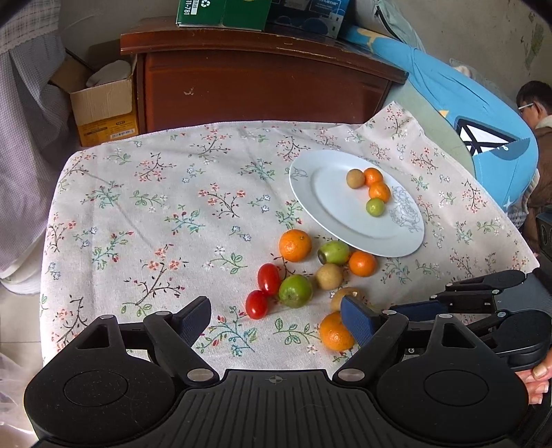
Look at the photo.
The range from the camera to the blue cushion at (483, 124) is 28 centimeters.
The camera sees the white plate at (331, 214) at a depth of 30 centimeters.
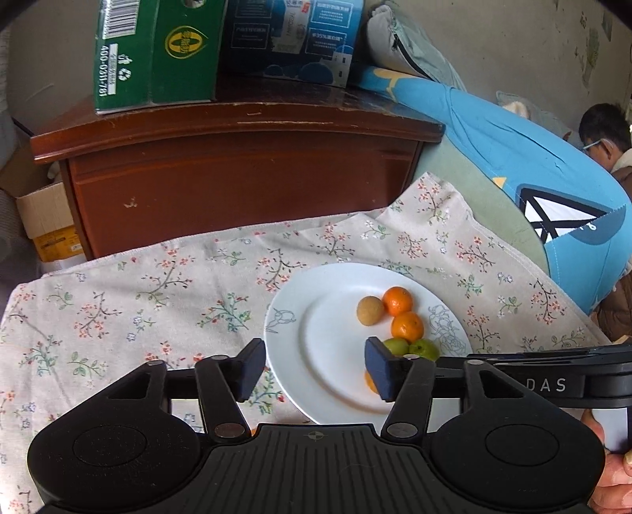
The range from the camera to the dark blue box at (292, 40) is 39 centimeters.
The camera sees the surface at (413, 254) at a depth of 39 centimeters.
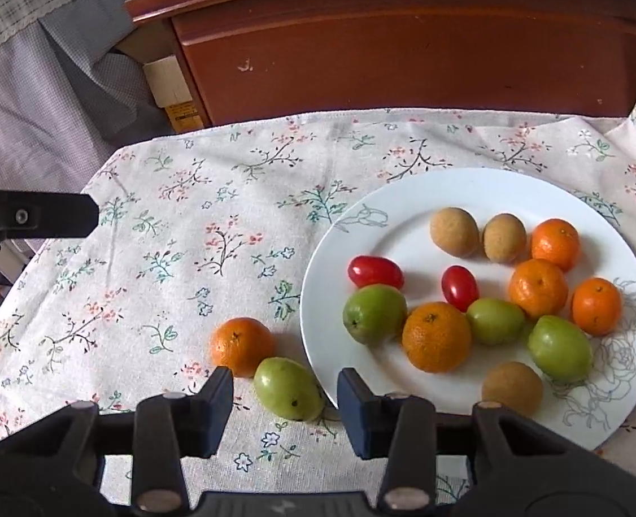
The range from the camera to the floral cloth-covered table at (175, 260) is 30 centimeters.
The camera sees the round white ceramic plate at (627, 407) at a depth of 15 centimeters.
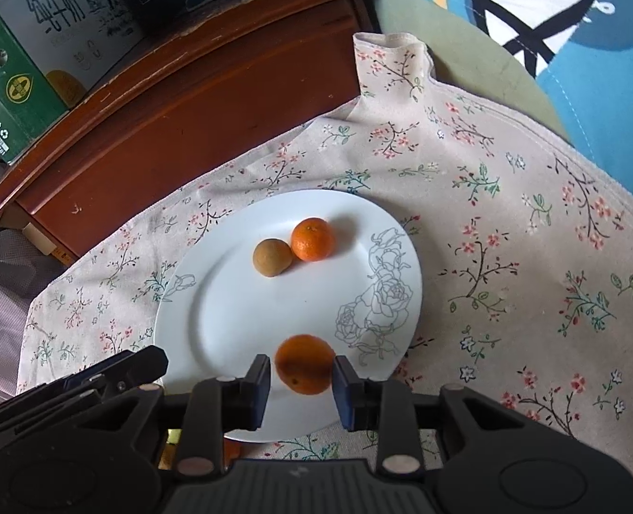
The range from the camera to the white plate at (218, 322) is 25 centimeters.
The camera sees the brown round fruit at (273, 257) at a depth of 25 centimeters.
